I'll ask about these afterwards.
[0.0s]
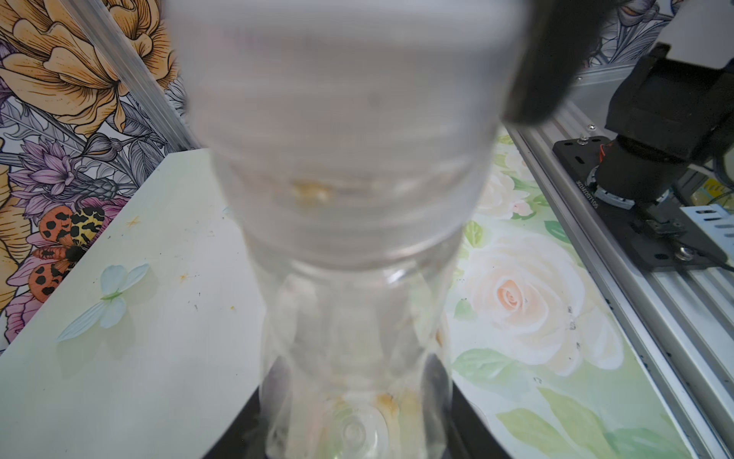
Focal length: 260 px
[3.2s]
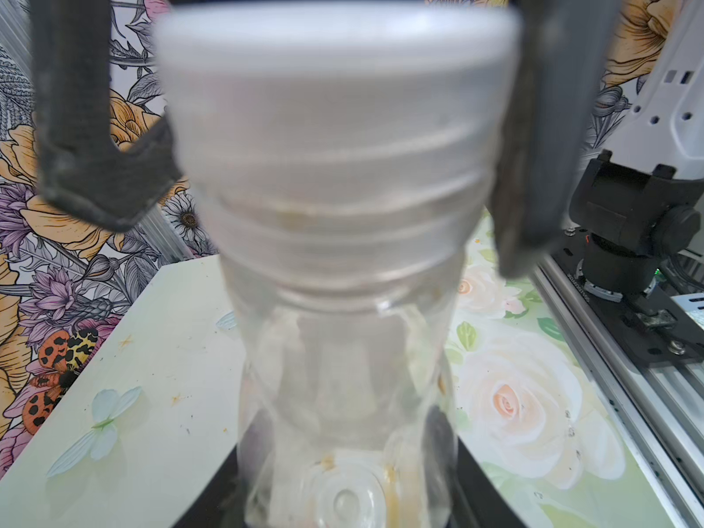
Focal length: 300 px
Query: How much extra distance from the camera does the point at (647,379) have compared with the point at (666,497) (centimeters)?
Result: 5.7
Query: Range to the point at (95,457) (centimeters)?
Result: 37.7
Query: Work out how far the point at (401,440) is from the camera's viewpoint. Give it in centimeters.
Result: 5.8
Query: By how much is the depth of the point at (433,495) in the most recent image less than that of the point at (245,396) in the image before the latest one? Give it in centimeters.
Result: 18.4
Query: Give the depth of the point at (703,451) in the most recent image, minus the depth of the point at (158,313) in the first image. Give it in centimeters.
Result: -8.9
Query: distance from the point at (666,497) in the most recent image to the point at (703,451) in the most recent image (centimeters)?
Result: 5.2
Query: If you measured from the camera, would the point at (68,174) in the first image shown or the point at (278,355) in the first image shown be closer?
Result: point at (278,355) in the first image shown
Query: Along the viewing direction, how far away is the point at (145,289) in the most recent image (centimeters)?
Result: 63.1
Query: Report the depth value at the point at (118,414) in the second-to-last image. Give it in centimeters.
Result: 26.1
